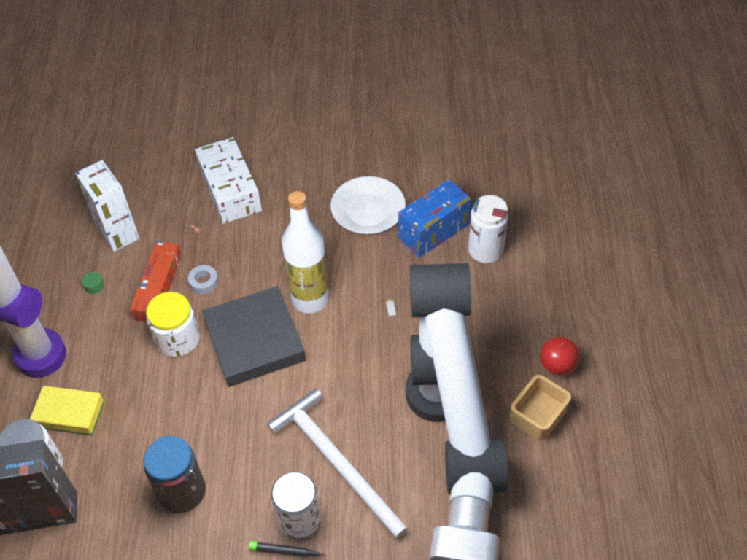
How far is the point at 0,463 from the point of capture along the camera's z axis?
1532mm

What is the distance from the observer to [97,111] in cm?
226.9

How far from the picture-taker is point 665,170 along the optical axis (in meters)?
2.122

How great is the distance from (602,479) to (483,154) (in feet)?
2.579

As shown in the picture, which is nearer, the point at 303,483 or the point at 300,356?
the point at 303,483

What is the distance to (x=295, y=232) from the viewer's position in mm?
1755

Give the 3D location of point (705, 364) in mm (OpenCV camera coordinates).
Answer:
(618, 158, 1837)

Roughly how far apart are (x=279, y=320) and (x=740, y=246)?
37.11 inches

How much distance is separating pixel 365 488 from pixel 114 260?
2.397 ft

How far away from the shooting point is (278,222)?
206.3 centimetres

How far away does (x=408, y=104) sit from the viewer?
7.410 feet

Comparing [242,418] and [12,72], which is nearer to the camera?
[242,418]

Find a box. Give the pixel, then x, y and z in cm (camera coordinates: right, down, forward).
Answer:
[156, 277], at (-42.7, -0.5, 193.7)

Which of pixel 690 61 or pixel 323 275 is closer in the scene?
pixel 323 275

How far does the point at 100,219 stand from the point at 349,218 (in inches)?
19.74

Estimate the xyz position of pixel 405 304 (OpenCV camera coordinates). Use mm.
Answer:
(62, 48, 1934)

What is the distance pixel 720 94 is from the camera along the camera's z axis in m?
2.254

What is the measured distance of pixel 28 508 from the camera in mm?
1612
